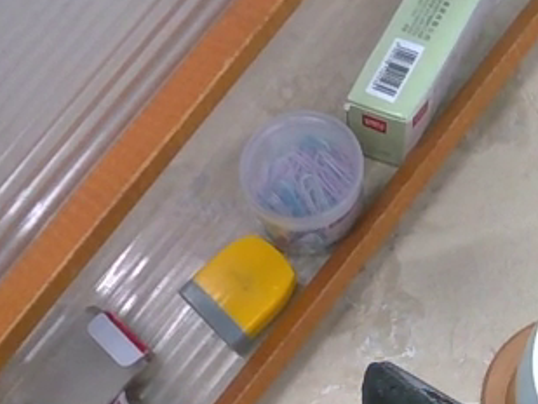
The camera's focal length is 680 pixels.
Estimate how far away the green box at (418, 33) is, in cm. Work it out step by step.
Real span ≈ 3.8 cm
Edges: (392, 19), (460, 56)
Apparent span = √((460 − 392)² + (56 − 19)²) = 77 px
Depth = focal length × real span / apparent span = 680 × 3.8 / 77 = 33.6 cm
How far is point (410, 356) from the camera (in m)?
0.336
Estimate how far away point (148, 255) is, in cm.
39.7
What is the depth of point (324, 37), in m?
0.413
